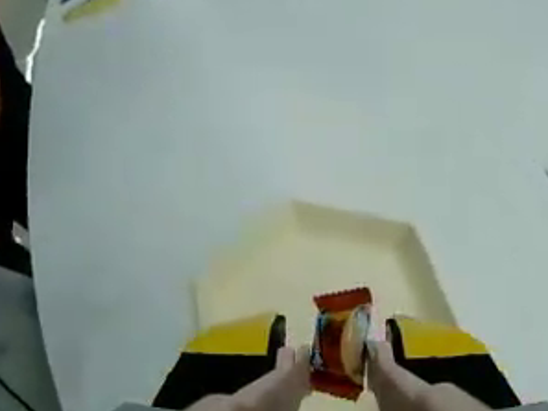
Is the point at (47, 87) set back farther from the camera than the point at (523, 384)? yes
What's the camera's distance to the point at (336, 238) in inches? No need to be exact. Measured from the camera, the point at (336, 238) is 14 inches away.
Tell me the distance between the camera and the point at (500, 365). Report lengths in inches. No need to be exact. Looking through the camera, the point at (500, 365) is about 11 inches away.
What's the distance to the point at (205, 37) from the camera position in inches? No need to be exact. The scene depth at the point at (205, 37) is 23 inches.
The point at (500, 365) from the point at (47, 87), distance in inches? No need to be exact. Going straight from the point at (500, 365) to the point at (47, 87) covers 30 inches.
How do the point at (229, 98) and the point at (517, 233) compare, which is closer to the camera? Out of the point at (229, 98) and the point at (517, 233), closest to the camera is the point at (517, 233).
